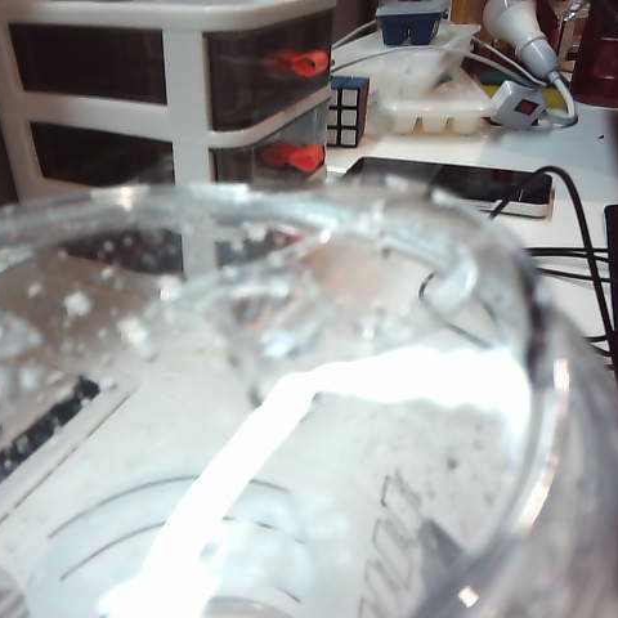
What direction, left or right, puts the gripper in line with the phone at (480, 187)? Right.
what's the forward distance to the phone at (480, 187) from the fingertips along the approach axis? 39.5 cm.
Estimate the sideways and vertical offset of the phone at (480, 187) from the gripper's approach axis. Right 19.5 cm / down 6.2 cm.
